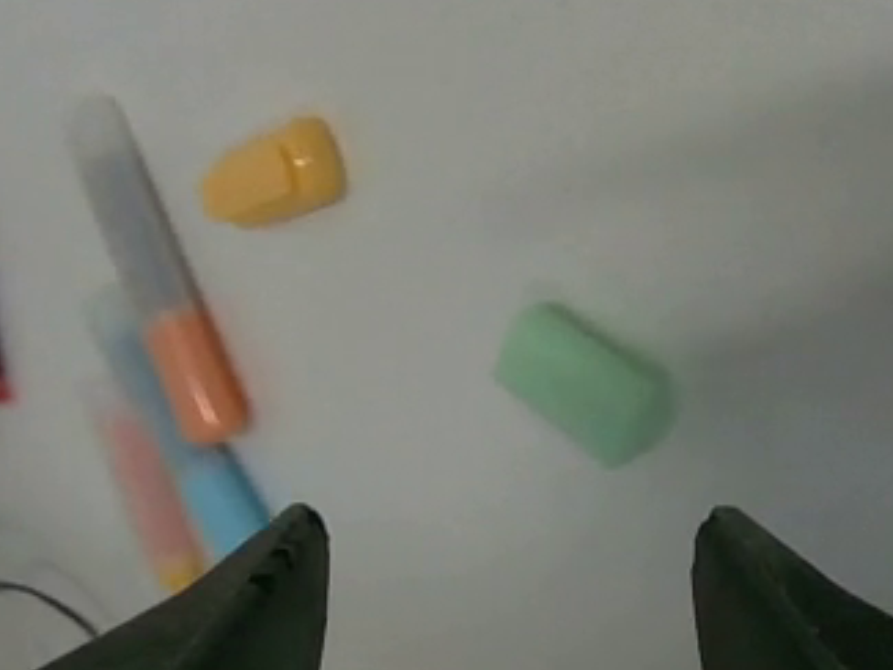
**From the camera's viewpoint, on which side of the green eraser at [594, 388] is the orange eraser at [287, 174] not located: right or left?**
right

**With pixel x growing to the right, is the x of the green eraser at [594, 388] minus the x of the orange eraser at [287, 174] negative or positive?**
positive

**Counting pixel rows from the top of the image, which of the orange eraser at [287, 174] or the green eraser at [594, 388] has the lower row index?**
the orange eraser

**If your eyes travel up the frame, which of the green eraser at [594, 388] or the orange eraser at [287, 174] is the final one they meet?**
the orange eraser

